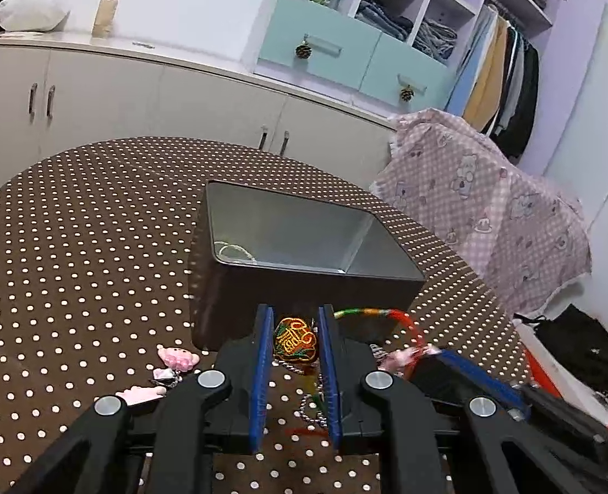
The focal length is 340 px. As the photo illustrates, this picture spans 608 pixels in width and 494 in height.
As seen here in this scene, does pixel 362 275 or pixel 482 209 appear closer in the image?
pixel 362 275

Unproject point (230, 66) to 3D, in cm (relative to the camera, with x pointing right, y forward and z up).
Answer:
(-23.5, 96.6, 57.7)

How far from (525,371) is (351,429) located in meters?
0.319

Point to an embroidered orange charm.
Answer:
[294, 340]

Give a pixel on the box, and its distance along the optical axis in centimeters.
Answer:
(293, 232), 27.3 centimeters

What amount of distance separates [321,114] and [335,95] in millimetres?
136

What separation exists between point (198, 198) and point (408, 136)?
94.4cm

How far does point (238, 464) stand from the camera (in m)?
0.138

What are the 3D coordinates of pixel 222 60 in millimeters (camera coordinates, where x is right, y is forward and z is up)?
(-302, 1101, 690)

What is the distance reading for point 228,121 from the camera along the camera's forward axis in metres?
0.940

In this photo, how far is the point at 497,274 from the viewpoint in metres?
0.926

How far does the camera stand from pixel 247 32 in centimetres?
117.1

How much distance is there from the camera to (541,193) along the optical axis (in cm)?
81.7

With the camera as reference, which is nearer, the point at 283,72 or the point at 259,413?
the point at 259,413

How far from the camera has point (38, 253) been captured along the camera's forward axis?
0.615 feet

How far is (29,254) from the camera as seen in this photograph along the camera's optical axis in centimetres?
18.3

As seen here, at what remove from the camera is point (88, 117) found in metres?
0.803

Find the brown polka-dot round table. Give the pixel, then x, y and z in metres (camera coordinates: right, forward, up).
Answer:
(73,249), at (-0.168, 0.208, -0.004)

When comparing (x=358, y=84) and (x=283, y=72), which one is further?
(x=358, y=84)

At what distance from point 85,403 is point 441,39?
1.442 m
